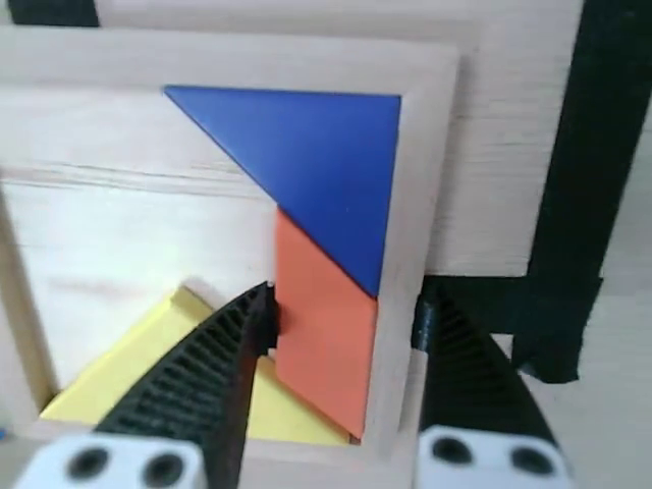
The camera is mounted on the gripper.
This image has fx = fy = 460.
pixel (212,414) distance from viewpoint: 8.6 centimeters
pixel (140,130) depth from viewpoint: 11.0 centimeters
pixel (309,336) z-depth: 13.0 centimeters
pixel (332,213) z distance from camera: 11.2 centimeters
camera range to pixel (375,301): 12.4 centimeters
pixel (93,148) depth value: 11.3 centimeters
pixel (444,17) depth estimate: 9.6 centimeters
